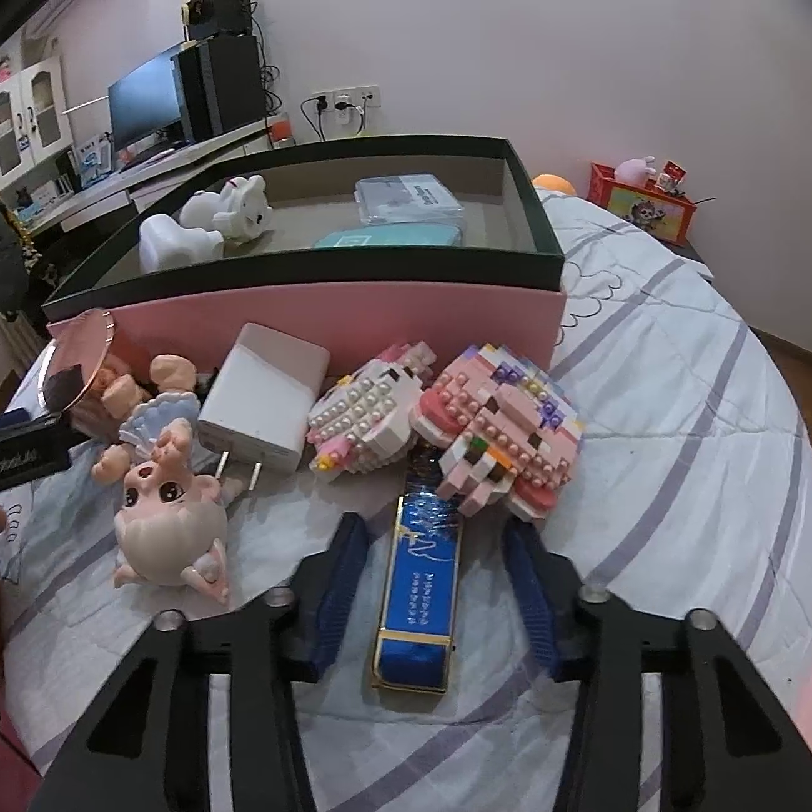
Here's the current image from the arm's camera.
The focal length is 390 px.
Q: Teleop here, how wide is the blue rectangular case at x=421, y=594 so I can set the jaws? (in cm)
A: 1.9 centimeters.
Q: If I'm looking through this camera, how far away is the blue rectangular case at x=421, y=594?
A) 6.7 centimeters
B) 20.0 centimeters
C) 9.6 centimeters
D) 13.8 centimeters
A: C)
